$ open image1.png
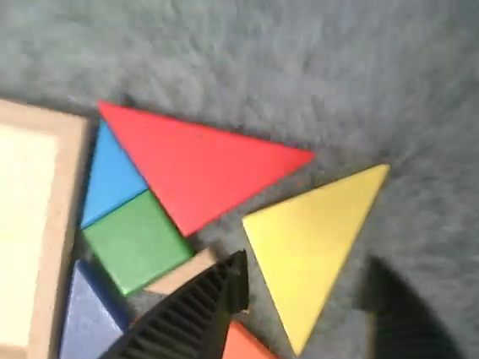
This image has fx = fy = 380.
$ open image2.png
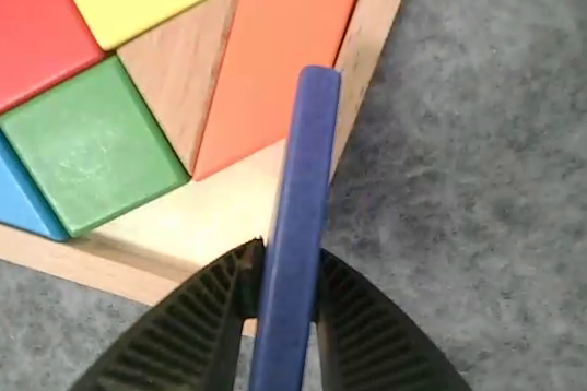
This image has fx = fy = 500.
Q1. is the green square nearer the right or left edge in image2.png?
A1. left

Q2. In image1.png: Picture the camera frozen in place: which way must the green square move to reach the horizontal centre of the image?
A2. right

